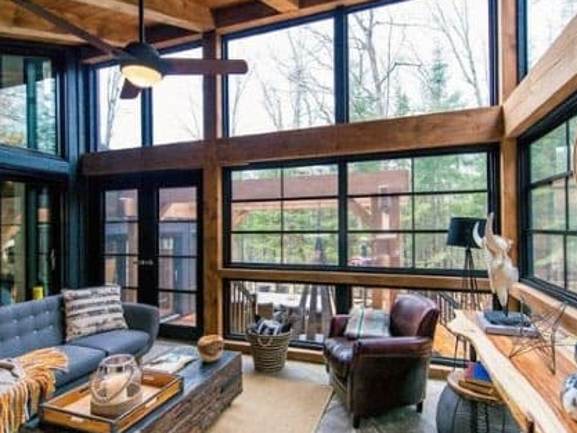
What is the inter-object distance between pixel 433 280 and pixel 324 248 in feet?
3.77

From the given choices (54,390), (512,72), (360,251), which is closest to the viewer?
(54,390)

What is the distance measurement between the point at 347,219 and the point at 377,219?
305 mm

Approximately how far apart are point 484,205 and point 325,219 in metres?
1.54

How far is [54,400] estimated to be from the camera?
6.52 ft

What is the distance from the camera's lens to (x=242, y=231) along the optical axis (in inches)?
171

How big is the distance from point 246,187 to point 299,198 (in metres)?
0.67

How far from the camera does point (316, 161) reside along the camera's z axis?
397 centimetres

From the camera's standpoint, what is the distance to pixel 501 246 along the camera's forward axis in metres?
2.19

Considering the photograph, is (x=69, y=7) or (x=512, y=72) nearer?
(x=512, y=72)

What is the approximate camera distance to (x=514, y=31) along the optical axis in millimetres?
3065

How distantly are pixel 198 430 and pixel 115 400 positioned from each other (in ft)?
2.46

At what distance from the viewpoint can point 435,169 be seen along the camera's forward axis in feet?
11.6

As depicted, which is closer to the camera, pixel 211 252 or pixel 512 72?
pixel 512 72

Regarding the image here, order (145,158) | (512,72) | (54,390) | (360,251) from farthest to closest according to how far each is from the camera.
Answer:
1. (145,158)
2. (360,251)
3. (512,72)
4. (54,390)

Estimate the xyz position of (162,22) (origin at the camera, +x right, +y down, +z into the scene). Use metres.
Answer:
(-1.46, -2.26, 4.27)

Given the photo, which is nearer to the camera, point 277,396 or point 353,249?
point 277,396

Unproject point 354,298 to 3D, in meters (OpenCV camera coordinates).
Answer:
(0.71, 0.87, 3.87)

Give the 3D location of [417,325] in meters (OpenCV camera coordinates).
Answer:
(1.00, 0.84, 2.80)

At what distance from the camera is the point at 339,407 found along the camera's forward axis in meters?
2.89

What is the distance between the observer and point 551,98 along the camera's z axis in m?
2.18

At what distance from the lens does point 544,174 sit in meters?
2.67

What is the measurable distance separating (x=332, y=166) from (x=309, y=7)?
66.1 inches
